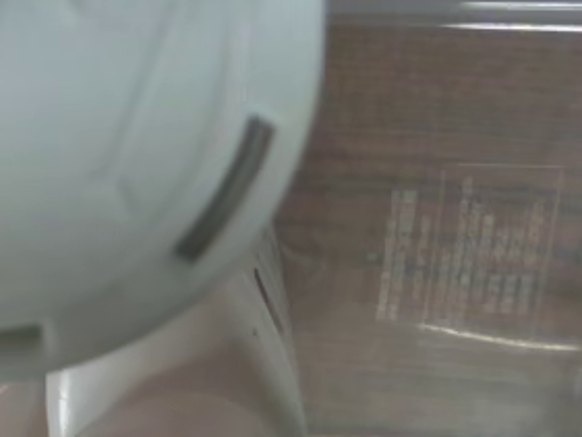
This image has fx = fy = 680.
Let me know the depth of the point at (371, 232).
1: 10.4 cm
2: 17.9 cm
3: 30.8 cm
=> 2
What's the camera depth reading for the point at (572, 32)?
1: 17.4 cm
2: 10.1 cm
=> 1
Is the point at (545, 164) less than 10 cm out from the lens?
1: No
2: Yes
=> 1
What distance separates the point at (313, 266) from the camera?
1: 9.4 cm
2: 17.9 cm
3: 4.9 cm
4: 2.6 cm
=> 2
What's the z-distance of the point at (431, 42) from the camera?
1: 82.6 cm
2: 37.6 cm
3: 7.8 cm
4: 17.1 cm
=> 4
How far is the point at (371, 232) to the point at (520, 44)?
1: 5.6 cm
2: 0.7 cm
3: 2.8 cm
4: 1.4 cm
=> 1
